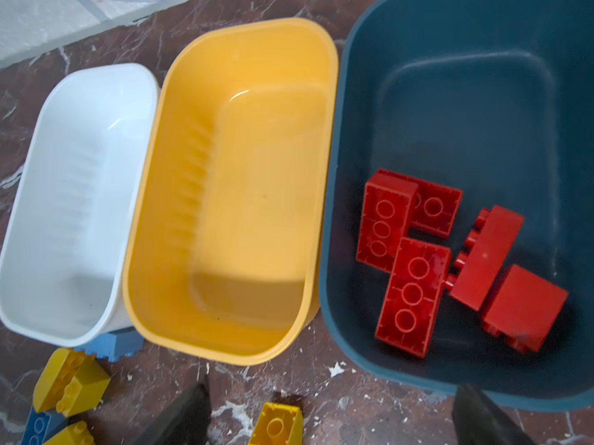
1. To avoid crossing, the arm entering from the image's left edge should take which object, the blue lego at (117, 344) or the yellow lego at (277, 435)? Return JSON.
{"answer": "the blue lego"}
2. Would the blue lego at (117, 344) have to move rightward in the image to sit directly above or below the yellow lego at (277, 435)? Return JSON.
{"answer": "yes"}
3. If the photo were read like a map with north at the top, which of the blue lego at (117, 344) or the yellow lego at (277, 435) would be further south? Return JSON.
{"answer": "the yellow lego"}
